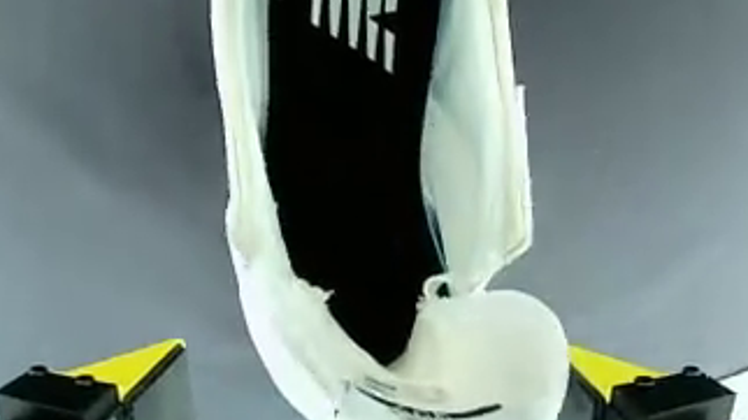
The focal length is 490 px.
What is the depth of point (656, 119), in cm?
22.0
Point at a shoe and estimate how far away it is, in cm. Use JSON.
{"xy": [379, 186], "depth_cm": 18.2}
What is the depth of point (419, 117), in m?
0.174
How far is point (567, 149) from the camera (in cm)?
22.4
